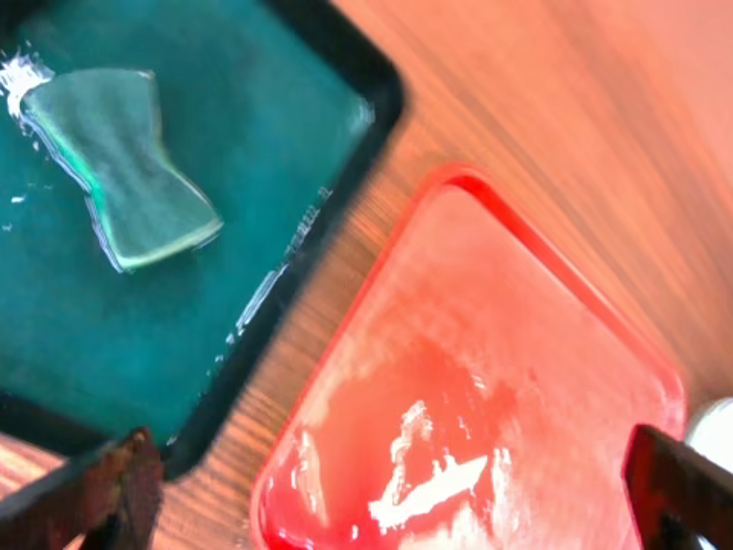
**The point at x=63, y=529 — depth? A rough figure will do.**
7 centimetres

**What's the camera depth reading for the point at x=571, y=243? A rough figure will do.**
44 centimetres

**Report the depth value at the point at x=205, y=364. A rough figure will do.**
28 centimetres

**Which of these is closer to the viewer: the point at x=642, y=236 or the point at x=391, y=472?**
The point at x=391, y=472

